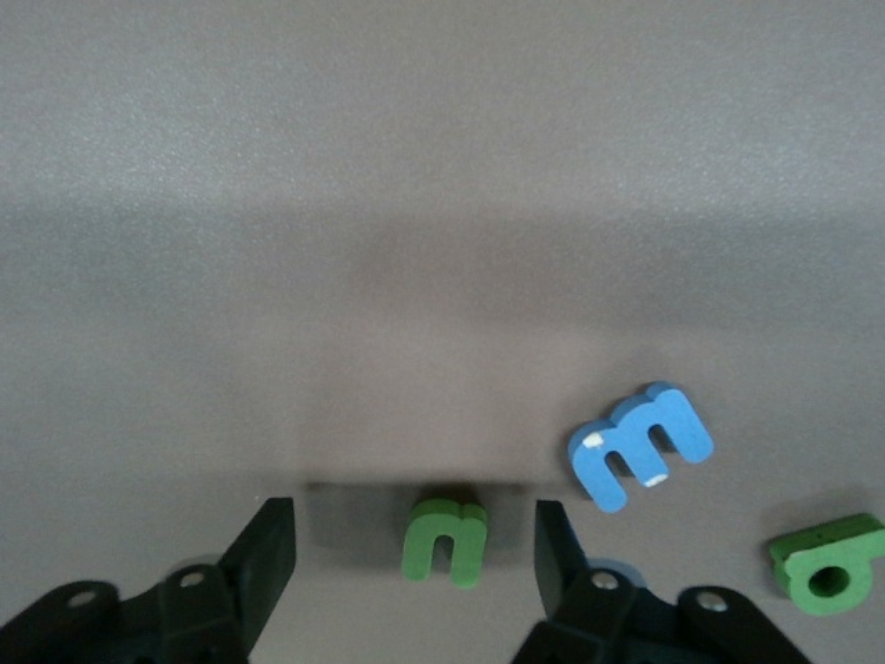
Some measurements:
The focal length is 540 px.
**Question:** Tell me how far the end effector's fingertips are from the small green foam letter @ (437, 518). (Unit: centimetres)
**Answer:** Around 2 centimetres.

